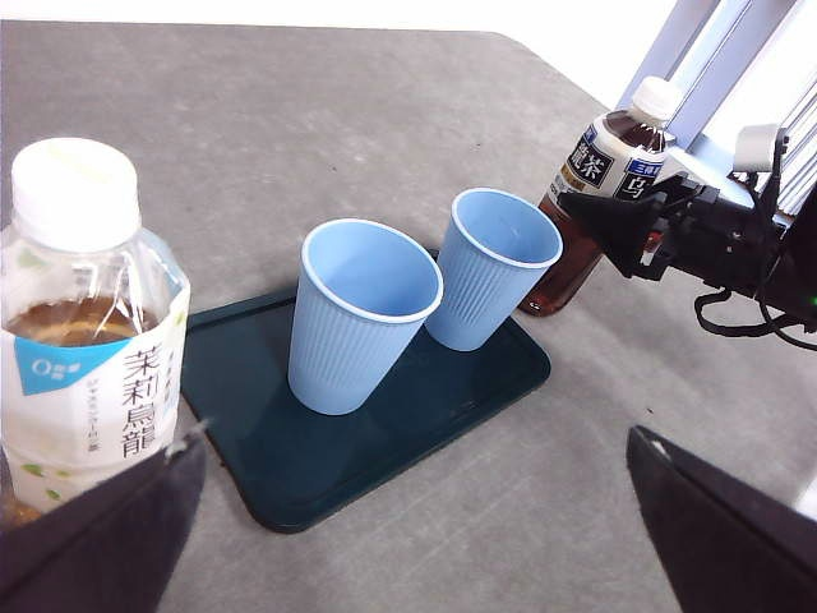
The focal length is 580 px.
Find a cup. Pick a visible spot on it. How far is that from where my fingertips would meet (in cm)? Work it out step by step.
Where the fingertips would meet: pixel (423, 446), depth ≈ 12.3 cm
Cup: pixel (487, 286), depth ≈ 40.2 cm
Forward = object depth − fingertip depth = 40.2 − 12.3 = 27.9 cm
Right of the fingertips ≈ 4.7 cm
Down from the fingertips ≈ -4.4 cm
Distance = √(forward² + right² + down²) = √(27.9² + 4.7² + (-4.4)²) = 28.6 cm
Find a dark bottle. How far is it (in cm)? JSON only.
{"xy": [617, 158], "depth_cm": 41.6}
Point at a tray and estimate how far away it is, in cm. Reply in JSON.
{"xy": [299, 462], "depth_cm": 35.0}
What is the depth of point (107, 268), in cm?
16.8
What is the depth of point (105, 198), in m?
0.155
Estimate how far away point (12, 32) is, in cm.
56.1
